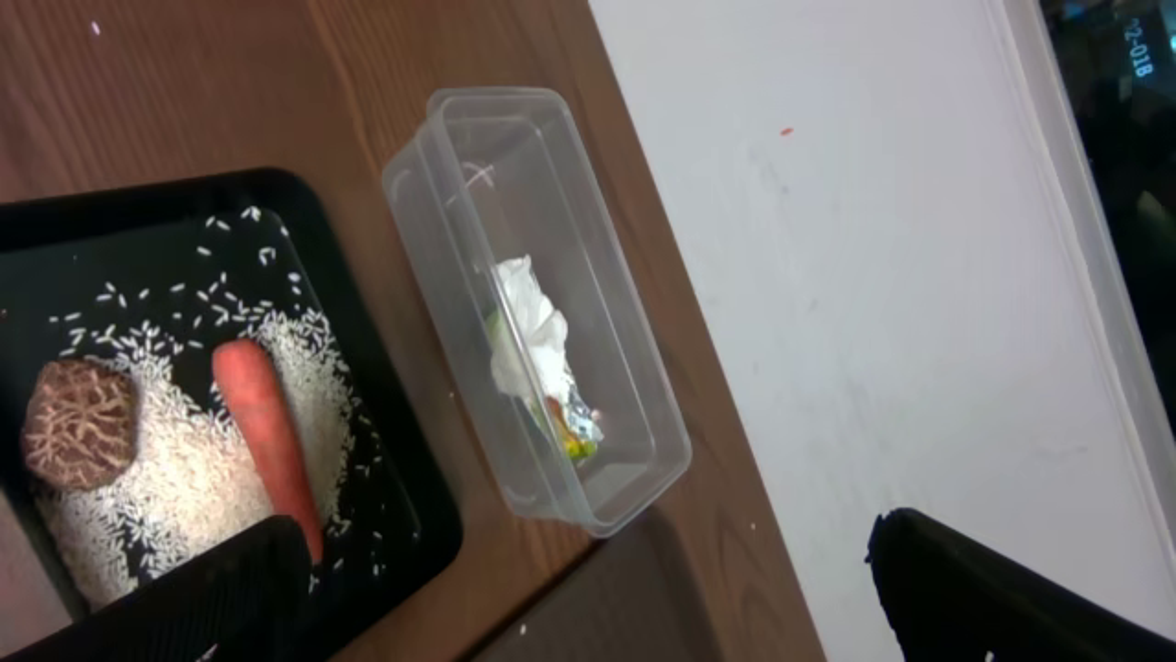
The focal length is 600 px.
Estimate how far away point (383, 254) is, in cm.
44.2
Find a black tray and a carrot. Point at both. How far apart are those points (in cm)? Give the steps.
Black tray: at (87, 239), depth: about 31.8 cm
Carrot: at (243, 368), depth: about 33.4 cm
Difference across the image: about 10.3 cm
Depth difference = 33.4 - 31.8 = 1.6 cm
Straight-line distance = sqrt(difference across the image^2 + depth difference^2) = sqrt(10.3^2 + 1.6^2) = 10.4 cm
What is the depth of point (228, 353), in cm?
33.5
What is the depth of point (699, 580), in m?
0.614
